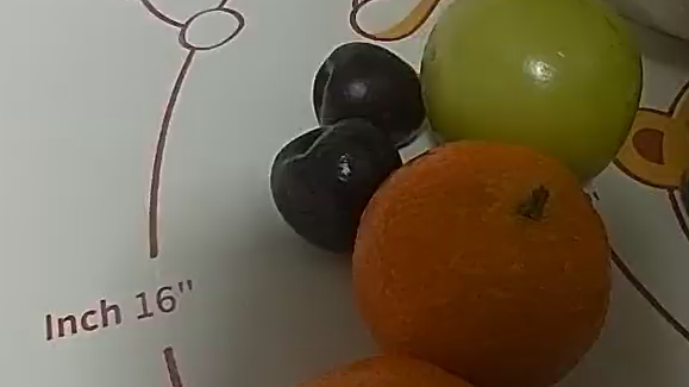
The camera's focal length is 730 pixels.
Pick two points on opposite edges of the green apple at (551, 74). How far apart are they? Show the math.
Actual size ≈ 4.6 cm
Endpoints: (427, 39), (640, 100)
Size in pixels = √((640 − 427)² + (100 − 39)²) = 222 px
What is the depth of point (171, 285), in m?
0.15
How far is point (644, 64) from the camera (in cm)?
20.1
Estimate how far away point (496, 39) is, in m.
0.14
